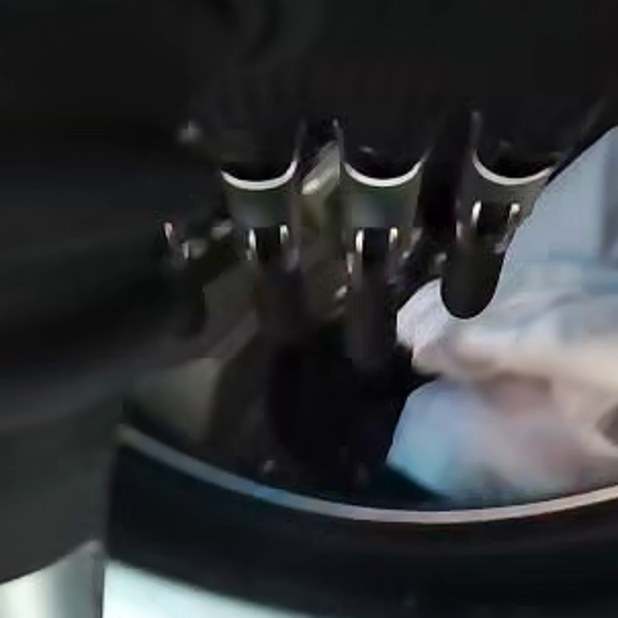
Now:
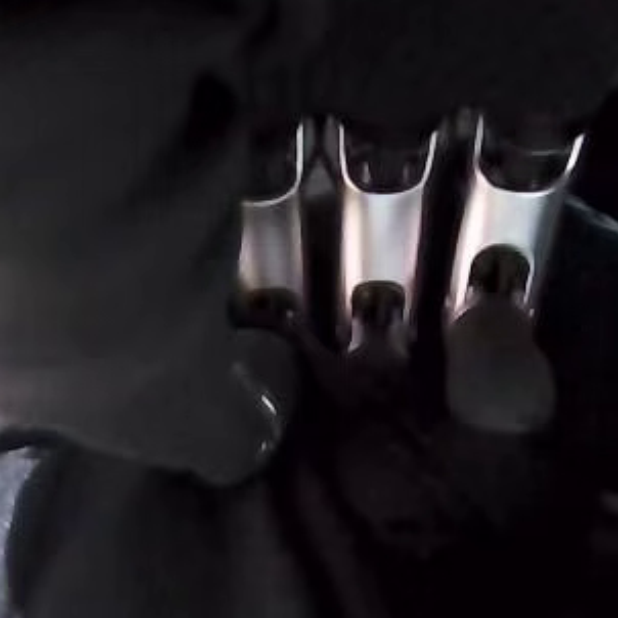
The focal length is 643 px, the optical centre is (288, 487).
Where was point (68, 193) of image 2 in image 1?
on the gripper
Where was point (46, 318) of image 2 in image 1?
on the gripper
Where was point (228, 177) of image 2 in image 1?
on the gripper
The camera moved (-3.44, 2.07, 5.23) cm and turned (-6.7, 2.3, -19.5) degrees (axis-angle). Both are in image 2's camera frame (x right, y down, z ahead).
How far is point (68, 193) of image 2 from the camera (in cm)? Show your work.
Match in image 1: it moves with the camera, so can't triangulate
Estimated depth ≈ 5.3 cm
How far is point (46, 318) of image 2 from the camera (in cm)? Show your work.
Match in image 1: it moves with the camera, so can't triangulate
Estimated depth ≈ 6.2 cm
